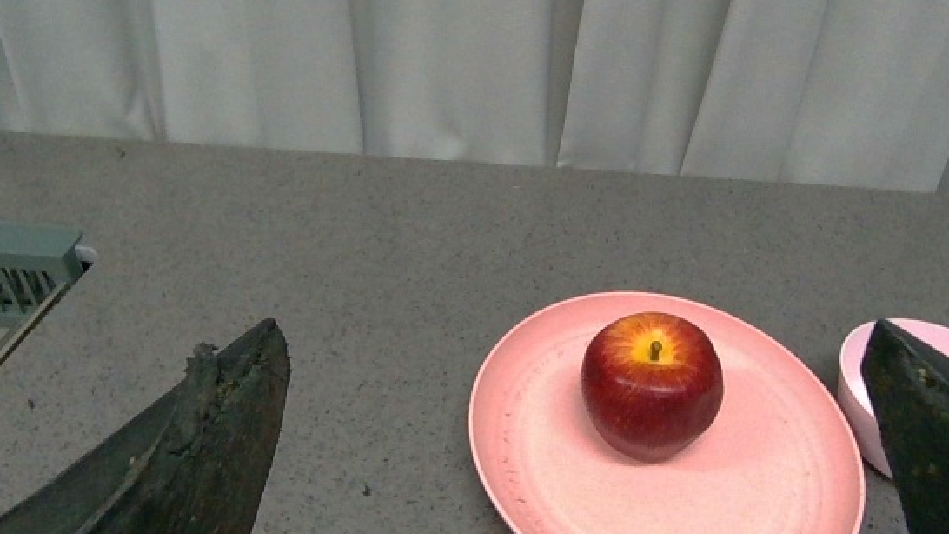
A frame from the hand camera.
<question>Would turning the camera to the left make the apple drift toward the edge of the frame?</question>
<answer>yes</answer>
<question>Shifting the gripper to the camera's left: is that moving closer to the apple?</question>
<answer>no</answer>
